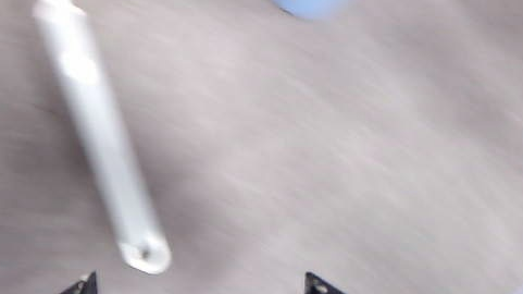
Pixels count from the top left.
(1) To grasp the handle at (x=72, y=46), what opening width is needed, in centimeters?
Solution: Just about 2.7 cm.
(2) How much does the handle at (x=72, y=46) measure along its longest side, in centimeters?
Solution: Around 17.5 cm, longest side.
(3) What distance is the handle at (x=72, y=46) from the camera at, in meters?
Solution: Its depth is about 0.284 m.
